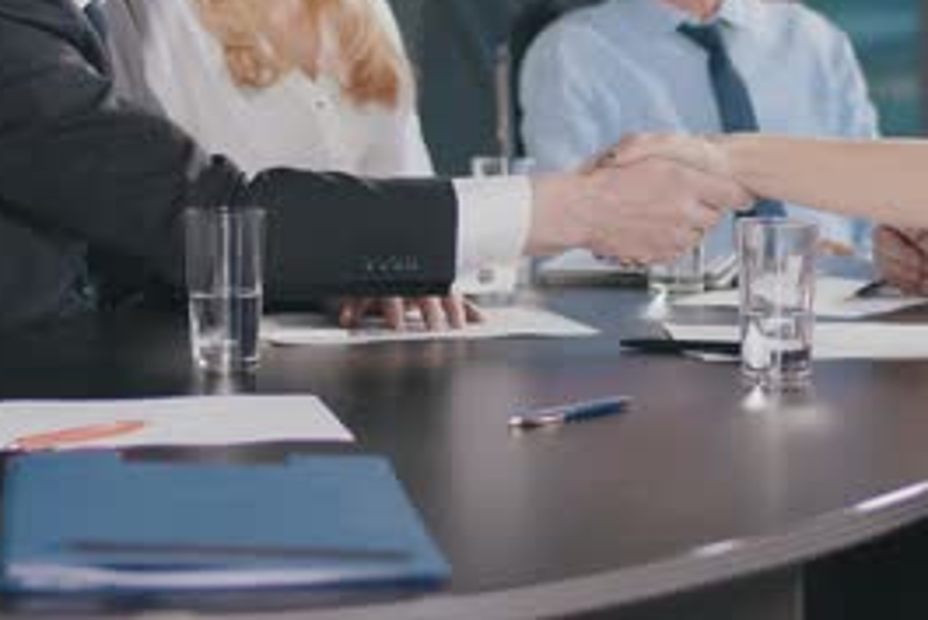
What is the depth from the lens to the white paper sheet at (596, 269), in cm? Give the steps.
Opposite edges: (533, 267), (645, 271)
Physical size parallel to the image plane ≈ 13.1 cm
Size in pixels = √((645 - 533)² + (271 - 267)²) = 112 px
Focal length ≈ 2450 px
Distance from the camera = focal length × physical size / size in pixels = 2450 × 13.1 / 112 = 286.6 cm
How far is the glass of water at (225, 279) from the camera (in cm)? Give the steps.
Opposite edges: (225, 206), (225, 374)
Physical size parallel to the image plane ≈ 14.2 cm
Size in pixels = 374 - 206 = 168 px
Distance from the camera = focal length × physical size / size in pixels = 2450 × 14.2 / 168 = 207.1 cm
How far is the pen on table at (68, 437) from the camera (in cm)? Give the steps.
Opposite edges: (12, 440), (142, 431)
Physical size parallel to the image plane ≈ 8.9 cm
Size in pixels = √((142 - 12)² + (440 - 431)²) = 130 px
Distance from the camera = focal length × physical size / size in pixels = 2450 × 8.9 / 130 = 167.7 cm
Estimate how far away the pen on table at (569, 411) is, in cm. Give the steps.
Opposite edges: (509, 424), (630, 402)
Physical size parallel to the image plane ≈ 9.2 cm
Size in pixels = √((630 - 509)² + (424 - 402)²) = 123 px
Distance from the camera = focal length × physical size / size in pixels = 2450 × 9.2 / 123 = 183.3 cm
